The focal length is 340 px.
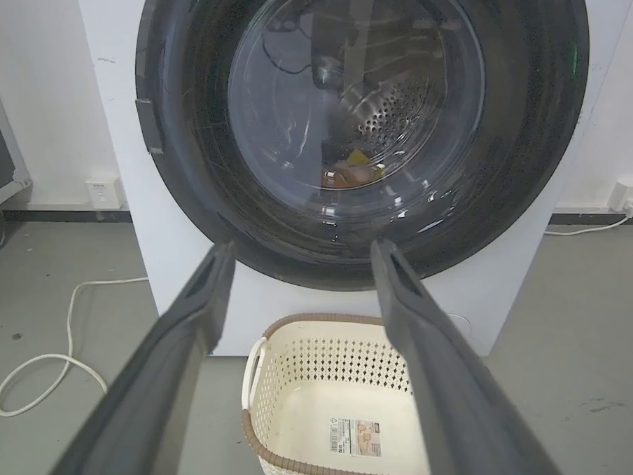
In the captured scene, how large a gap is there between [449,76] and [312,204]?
0.24 metres

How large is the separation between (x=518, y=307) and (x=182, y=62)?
850 millimetres

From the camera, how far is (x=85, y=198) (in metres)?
1.08

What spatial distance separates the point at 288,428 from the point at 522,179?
20.00 inches

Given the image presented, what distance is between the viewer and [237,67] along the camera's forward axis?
0.39 meters

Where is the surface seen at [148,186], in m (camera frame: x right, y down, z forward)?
(-0.226, -0.069, 0.452)

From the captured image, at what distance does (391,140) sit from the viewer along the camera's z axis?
46.2 centimetres

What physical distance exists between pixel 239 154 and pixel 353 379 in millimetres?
441

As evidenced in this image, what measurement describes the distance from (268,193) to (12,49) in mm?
926

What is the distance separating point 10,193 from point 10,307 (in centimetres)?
38.8

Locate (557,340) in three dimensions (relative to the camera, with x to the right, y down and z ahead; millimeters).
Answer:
(516, 222, 735)

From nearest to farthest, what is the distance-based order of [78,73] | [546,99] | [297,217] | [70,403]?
[546,99], [297,217], [70,403], [78,73]

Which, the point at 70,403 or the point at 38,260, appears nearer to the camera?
the point at 70,403

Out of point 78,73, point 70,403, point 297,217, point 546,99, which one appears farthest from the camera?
point 78,73

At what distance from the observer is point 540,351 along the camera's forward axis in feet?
2.34

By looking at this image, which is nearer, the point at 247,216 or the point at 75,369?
the point at 247,216

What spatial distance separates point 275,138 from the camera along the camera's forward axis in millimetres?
454

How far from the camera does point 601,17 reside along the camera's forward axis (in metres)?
0.36

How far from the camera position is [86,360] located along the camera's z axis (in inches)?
26.23

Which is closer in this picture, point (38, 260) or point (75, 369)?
point (75, 369)

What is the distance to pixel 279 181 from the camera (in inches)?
18.97

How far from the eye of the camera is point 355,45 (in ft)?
1.30

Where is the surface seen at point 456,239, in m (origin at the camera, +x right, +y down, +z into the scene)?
(0.187, 0.004, 0.460)
